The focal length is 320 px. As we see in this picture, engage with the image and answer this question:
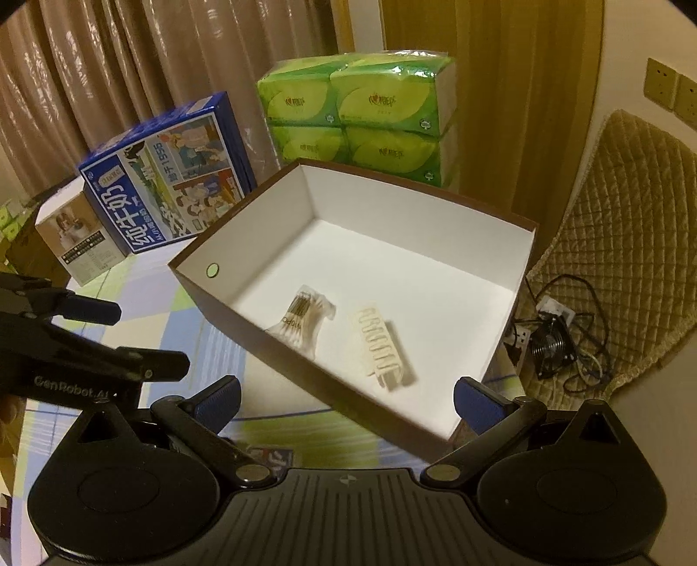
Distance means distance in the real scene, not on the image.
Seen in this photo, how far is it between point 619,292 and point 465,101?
515mm

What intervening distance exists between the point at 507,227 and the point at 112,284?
0.683 m

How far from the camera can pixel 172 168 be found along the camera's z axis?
0.446m

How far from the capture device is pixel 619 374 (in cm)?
50.9

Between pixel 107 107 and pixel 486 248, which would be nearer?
pixel 486 248

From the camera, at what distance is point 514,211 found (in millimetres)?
759

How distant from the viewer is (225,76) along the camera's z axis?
3.527 feet

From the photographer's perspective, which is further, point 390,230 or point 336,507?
point 390,230

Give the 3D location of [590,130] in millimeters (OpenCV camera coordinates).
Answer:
(600, -423, 552)

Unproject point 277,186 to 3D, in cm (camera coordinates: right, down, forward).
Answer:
(-10.1, -16.6, 44.1)

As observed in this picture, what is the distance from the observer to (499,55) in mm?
438

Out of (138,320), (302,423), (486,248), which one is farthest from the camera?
(138,320)

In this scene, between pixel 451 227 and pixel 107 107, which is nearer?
pixel 451 227

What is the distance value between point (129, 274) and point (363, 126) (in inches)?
19.99

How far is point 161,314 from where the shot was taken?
461 mm

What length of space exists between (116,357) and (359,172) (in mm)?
371

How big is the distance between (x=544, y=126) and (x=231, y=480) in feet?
2.688

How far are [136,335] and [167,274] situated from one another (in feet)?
0.417

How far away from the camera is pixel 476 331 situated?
37.1cm

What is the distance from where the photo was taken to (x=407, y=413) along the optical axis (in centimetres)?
32.6

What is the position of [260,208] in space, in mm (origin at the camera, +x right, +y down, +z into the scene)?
(-121, -130, 432)

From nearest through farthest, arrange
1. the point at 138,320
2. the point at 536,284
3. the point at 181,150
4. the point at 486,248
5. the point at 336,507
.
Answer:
the point at 336,507 < the point at 486,248 < the point at 181,150 < the point at 138,320 < the point at 536,284

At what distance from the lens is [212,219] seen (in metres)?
0.543
